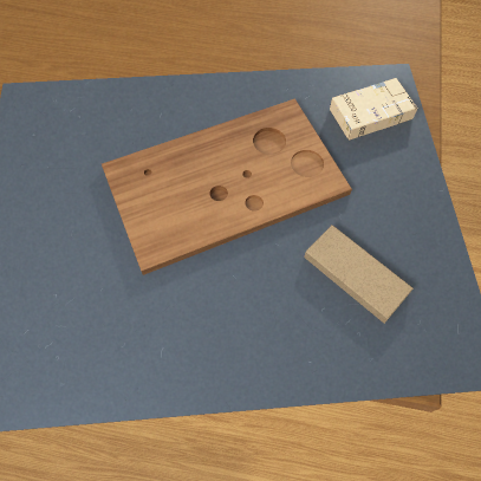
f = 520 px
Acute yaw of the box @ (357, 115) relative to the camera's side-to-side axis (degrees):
22
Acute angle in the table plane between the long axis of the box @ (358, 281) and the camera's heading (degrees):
47
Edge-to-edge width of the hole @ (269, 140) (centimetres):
3
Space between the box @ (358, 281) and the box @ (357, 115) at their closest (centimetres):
10
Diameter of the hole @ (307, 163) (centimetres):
3
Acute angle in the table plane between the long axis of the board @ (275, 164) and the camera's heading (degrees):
66
